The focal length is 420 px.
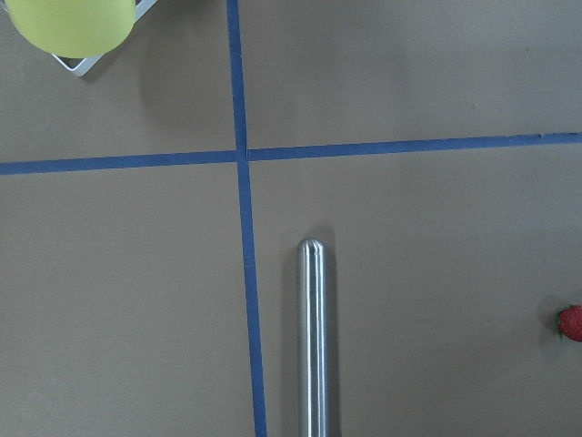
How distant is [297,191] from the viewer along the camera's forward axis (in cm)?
36.0

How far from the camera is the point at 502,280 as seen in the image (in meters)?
0.374

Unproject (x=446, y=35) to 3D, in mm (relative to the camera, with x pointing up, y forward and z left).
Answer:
(162, 369, -135)

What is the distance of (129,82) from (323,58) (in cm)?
16.3

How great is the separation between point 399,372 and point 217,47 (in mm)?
318

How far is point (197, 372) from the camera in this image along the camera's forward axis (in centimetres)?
35.4

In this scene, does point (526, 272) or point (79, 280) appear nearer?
point (79, 280)

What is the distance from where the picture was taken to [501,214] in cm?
37.3

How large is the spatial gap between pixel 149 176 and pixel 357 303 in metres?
0.206

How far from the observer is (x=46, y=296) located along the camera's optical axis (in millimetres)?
345

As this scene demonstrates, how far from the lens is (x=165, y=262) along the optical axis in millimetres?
352

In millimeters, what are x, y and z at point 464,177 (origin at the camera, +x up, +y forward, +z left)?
(38, 371, -151)

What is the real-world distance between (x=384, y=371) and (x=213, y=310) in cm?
15.6

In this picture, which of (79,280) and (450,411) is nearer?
(79,280)

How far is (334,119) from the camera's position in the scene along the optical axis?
362 mm

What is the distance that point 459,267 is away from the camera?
1.217 ft

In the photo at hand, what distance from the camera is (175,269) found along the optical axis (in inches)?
13.88

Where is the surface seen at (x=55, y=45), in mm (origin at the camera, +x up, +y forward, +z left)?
(107, 257, 144)

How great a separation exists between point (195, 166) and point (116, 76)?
9.7 cm

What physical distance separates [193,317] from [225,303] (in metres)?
0.029
